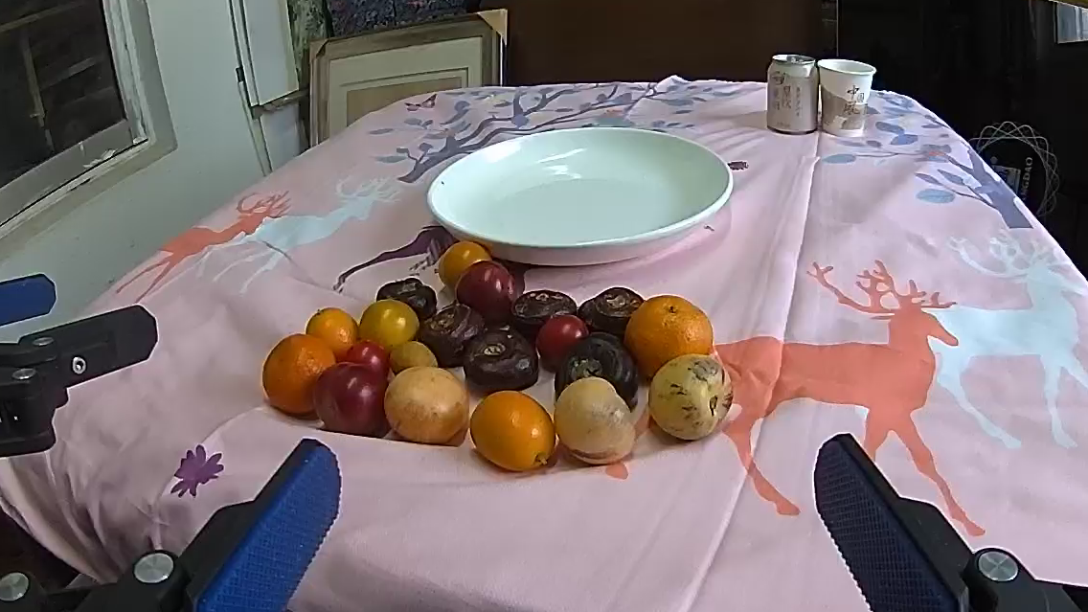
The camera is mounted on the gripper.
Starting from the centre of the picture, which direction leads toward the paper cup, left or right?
right
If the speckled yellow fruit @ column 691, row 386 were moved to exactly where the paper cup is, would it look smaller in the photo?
yes
